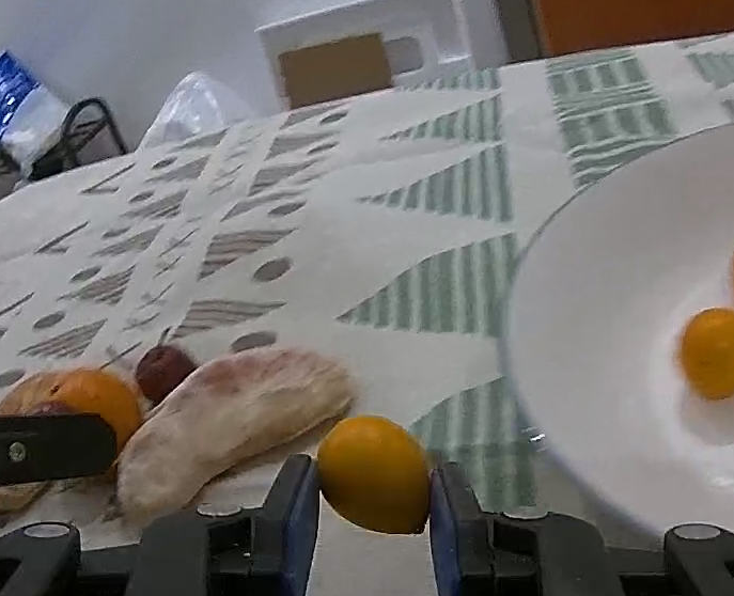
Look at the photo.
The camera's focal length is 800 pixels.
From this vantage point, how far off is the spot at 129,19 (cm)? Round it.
178
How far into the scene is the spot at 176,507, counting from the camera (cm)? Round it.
25
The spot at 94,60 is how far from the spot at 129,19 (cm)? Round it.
15
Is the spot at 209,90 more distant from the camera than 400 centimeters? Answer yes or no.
No
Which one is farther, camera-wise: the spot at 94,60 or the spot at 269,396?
spot at 94,60
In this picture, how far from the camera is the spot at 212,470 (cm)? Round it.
26
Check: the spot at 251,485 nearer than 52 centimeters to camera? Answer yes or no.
Yes
